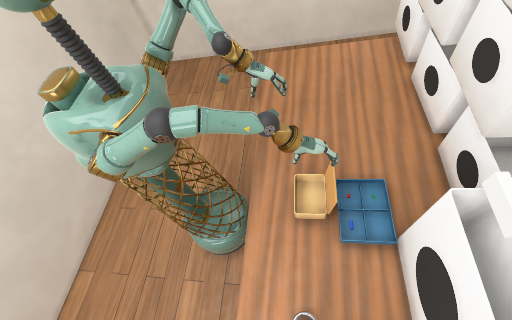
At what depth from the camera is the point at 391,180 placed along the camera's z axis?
0.805m

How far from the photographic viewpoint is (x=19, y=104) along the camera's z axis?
1361 mm

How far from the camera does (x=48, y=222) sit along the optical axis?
4.898ft

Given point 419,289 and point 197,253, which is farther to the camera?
point 197,253

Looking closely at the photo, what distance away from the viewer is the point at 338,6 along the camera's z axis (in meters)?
2.143

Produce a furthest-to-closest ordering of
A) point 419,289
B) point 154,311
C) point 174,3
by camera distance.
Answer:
point 154,311 → point 174,3 → point 419,289

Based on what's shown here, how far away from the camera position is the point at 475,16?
62.4 cm

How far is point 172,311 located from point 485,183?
1.568 meters

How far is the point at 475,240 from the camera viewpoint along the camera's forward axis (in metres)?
0.511

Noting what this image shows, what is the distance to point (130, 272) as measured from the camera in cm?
158.8

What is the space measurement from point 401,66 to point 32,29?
6.562ft

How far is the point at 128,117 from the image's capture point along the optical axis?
2.039ft

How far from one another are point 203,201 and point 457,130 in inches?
47.32

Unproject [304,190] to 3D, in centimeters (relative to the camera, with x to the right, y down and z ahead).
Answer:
(16.7, 10.5, 84.5)

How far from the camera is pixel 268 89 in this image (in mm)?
1151

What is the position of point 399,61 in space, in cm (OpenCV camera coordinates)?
(62.8, -43.1, 107.7)

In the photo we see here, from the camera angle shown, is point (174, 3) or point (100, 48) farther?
point (100, 48)

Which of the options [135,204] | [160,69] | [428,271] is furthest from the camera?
[135,204]

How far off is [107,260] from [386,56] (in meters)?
2.041

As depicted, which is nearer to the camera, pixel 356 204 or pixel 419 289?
pixel 419 289

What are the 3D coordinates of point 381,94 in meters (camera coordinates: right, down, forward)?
(0.511, -0.267, 1.001)

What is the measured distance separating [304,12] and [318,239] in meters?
2.157

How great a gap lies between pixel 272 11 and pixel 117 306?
2.555 m
